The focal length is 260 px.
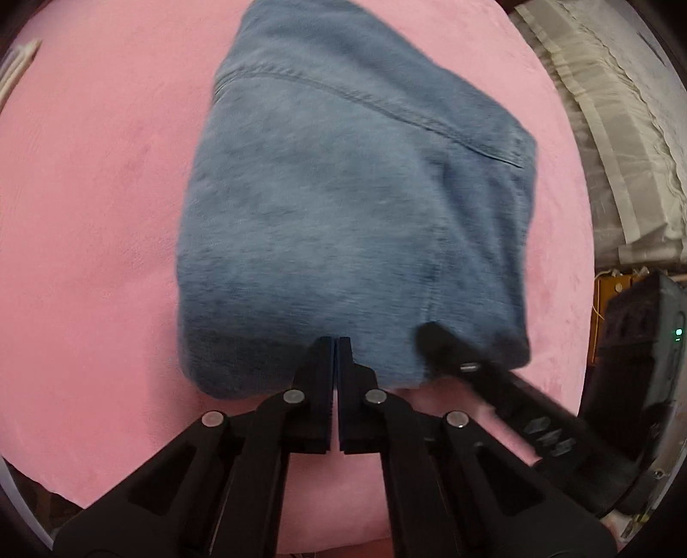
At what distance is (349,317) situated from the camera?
0.539 feet

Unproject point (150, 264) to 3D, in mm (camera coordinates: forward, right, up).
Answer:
(179, -155, 10)

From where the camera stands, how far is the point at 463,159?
0.676 ft

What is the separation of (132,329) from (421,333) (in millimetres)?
231

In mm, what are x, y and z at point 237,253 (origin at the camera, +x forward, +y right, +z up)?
(147, -58, 14)

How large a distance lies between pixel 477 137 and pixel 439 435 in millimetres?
260

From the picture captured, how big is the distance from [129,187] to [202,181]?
0.104 m

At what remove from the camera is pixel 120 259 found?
0.170 meters

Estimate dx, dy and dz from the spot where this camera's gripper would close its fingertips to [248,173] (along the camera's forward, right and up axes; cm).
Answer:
(2.1, -5.6, 10.0)

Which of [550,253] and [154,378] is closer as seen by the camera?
[154,378]

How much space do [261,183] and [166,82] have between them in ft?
0.667

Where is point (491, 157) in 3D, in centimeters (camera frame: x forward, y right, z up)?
(21.4, 15.6, 12.0)

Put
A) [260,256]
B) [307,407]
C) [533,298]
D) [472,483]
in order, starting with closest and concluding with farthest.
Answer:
[472,483], [307,407], [260,256], [533,298]

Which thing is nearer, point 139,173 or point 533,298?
point 139,173

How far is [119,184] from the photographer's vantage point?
16.8 cm

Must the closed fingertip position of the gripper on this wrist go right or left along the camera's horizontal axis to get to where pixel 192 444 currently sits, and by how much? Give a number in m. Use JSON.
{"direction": "left", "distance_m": 0.042}

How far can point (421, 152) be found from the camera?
0.629 ft

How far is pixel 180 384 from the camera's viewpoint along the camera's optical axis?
177 mm

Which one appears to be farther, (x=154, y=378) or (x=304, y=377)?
(x=154, y=378)

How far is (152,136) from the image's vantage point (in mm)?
179

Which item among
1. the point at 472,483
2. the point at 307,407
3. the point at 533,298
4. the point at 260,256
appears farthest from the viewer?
the point at 533,298

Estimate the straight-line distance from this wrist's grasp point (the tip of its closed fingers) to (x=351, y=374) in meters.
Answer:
0.034

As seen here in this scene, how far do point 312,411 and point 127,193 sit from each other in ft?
0.766

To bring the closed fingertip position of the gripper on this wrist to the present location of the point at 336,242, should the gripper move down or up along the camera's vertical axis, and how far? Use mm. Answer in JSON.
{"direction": "up", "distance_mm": 56}

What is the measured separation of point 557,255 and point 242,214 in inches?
18.17

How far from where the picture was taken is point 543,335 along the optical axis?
0.299m

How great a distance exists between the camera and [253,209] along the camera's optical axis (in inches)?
5.95
